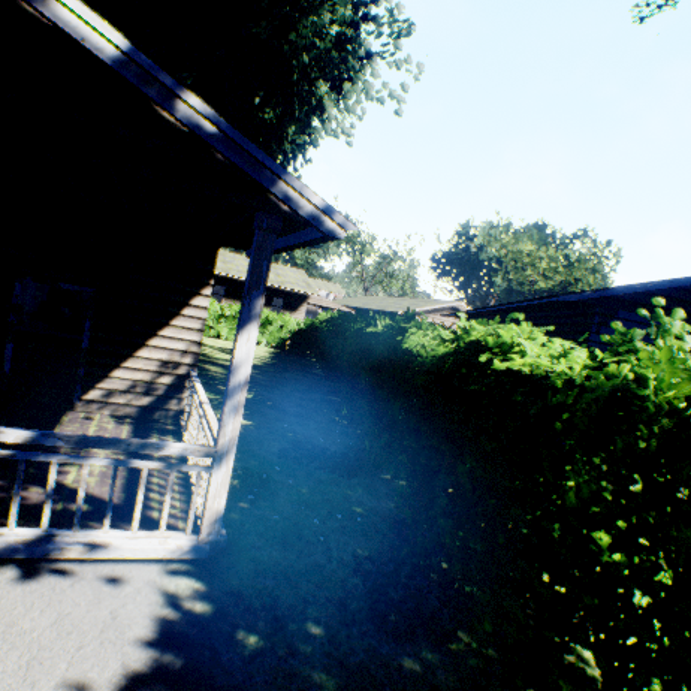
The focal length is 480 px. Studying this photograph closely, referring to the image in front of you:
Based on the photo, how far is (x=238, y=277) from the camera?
39.0 m

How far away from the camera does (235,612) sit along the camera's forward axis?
4.17 metres

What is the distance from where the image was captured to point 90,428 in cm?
796

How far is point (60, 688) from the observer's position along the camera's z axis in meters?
3.04

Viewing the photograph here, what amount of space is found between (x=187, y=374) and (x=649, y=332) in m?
8.17

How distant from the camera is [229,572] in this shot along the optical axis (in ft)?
15.7

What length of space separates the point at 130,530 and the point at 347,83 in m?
24.3

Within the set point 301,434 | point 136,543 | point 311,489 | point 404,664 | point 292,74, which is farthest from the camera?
point 292,74

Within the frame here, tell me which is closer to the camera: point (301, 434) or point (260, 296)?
point (260, 296)

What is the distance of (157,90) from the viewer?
3.80 meters

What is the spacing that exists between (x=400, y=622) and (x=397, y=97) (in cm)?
2263

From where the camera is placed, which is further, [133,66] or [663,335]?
[133,66]

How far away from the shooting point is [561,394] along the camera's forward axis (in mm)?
3243

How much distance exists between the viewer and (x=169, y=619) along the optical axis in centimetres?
390

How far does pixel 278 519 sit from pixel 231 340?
2519 centimetres

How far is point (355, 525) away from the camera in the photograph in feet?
21.5

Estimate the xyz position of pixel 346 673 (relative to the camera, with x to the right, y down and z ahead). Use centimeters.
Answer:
(0, 263, 370)

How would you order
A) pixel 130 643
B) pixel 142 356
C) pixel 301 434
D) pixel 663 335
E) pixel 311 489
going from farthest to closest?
pixel 301 434 → pixel 142 356 → pixel 311 489 → pixel 130 643 → pixel 663 335

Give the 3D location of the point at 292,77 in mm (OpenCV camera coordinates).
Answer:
(-1707, -8530, 15703)

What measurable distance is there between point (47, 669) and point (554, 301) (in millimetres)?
12493

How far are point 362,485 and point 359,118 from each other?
69.6ft

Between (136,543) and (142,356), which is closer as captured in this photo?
(136,543)

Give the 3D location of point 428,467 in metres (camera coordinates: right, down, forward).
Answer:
(1.07, 1.60, 6.15)
